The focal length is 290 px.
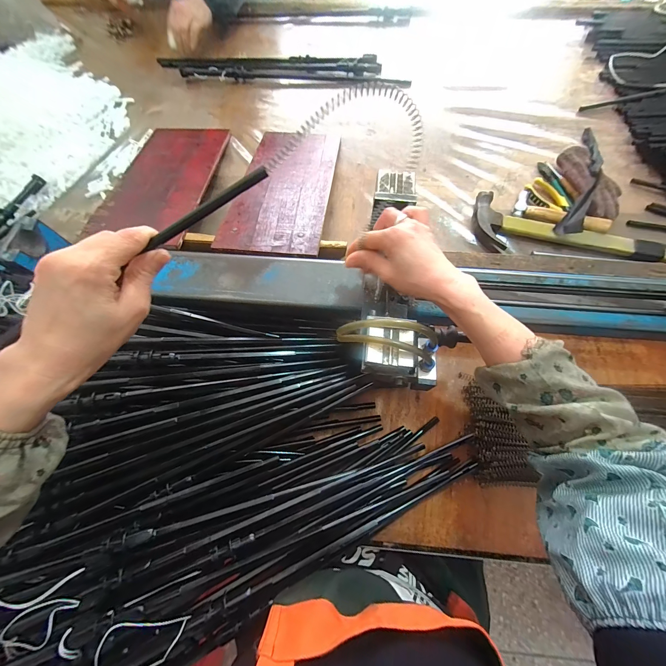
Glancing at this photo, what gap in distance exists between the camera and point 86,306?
20.2cm

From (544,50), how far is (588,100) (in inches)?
8.82

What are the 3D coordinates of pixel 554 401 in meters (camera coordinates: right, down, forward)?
(0.193, 0.060, 0.252)

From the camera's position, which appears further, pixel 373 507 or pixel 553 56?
pixel 553 56

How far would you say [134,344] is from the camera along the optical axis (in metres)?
0.37

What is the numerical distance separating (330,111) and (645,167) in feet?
2.21

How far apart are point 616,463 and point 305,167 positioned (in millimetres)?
612

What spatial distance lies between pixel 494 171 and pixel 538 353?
51.4cm

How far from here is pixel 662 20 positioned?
69.4 centimetres

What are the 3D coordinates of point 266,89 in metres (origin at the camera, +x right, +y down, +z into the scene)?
(-0.163, -0.598, 0.708)

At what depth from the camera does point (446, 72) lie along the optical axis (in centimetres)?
71.3

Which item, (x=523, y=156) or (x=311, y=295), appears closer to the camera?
(x=311, y=295)

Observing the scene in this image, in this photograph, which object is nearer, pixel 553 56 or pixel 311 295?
pixel 311 295

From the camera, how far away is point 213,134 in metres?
0.65

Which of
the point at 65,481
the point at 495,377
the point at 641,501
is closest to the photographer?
the point at 641,501

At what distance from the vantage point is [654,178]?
1.910ft

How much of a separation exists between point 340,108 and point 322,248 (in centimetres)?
44.2

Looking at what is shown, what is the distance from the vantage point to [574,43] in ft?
2.40

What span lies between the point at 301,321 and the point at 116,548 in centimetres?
34.5

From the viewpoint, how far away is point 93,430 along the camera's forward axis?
1.119 feet

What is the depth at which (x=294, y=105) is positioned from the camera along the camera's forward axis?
26.80 inches

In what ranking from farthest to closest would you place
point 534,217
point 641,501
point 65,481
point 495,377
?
point 534,217, point 65,481, point 495,377, point 641,501

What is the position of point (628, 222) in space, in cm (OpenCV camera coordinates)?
(56.3, -21.1, 54.9)
